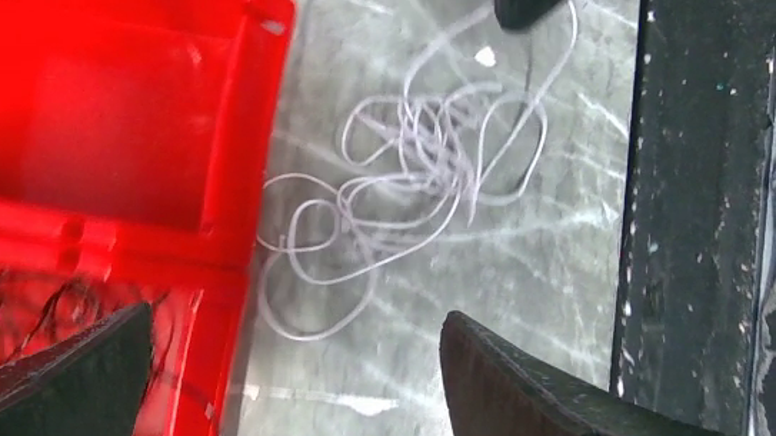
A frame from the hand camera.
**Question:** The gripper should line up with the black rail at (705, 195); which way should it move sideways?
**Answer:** right

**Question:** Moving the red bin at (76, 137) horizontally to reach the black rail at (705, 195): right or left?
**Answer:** right

